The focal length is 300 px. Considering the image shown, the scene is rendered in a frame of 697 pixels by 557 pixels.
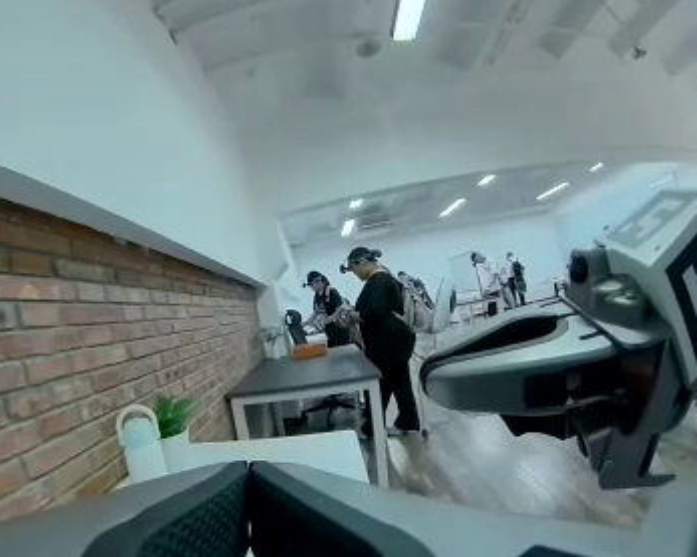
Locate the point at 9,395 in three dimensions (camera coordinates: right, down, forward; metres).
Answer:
(-0.596, 0.203, 0.294)

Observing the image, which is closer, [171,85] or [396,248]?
[171,85]

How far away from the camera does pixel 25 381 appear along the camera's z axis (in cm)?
33.8

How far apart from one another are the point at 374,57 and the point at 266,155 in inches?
56.73

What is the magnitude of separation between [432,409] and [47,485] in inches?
112.42

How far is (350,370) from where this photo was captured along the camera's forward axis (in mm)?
1692

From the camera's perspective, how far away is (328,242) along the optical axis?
572.8 cm

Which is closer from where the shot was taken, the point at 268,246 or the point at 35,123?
the point at 35,123

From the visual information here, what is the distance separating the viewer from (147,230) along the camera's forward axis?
0.767 m

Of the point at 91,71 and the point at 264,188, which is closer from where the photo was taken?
the point at 91,71

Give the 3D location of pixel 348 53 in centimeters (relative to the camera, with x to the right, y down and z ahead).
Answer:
(11.9, -202.9, 254.4)

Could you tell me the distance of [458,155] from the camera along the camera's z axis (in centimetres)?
322.0

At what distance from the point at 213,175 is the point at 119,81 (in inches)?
37.99

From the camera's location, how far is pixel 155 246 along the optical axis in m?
0.920

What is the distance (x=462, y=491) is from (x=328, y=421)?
1.588 meters

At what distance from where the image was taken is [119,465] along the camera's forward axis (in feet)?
1.764

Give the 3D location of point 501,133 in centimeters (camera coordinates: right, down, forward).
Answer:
(171.3, -155.5, 326.7)

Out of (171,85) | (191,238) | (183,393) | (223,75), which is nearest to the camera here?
(183,393)

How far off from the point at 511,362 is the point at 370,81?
12.042 feet

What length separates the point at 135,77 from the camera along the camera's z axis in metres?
0.841

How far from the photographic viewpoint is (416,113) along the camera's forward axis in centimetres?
317.5

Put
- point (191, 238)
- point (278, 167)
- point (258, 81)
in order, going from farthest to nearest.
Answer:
point (278, 167) > point (258, 81) > point (191, 238)

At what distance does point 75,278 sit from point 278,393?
1151 mm
